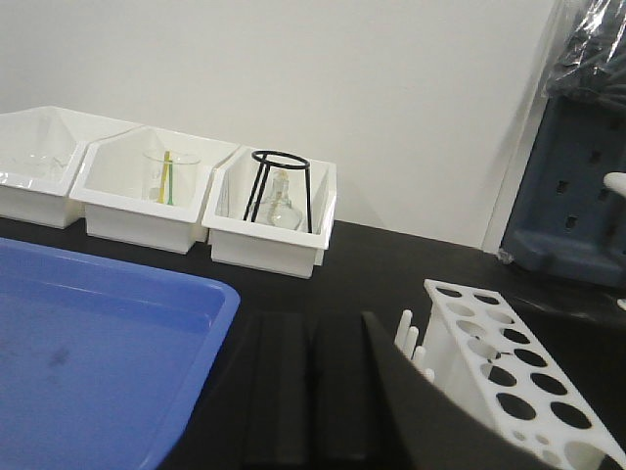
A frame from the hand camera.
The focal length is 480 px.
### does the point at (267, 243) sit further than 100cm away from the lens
No.

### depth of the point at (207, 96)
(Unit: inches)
32.0in or so.

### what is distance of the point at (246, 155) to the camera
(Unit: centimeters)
74.2cm from the camera.

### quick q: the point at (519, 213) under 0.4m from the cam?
No.

